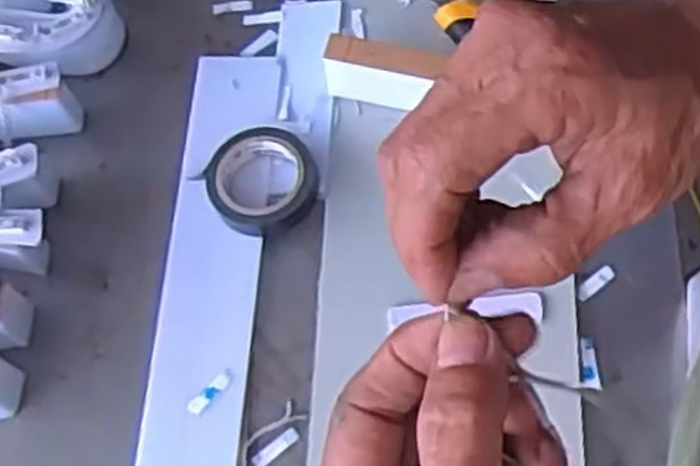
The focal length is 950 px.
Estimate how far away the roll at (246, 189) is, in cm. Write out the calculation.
Edges: (219, 214), (307, 146)
Physical size: about 6.3 cm
Size in the image = sqrt((307 - 219)^2 + (214 - 146)^2) = 111 px
Distance from the camera = focal length * physical size / size in the image = 950 * 6.3 / 111 = 53.9 cm
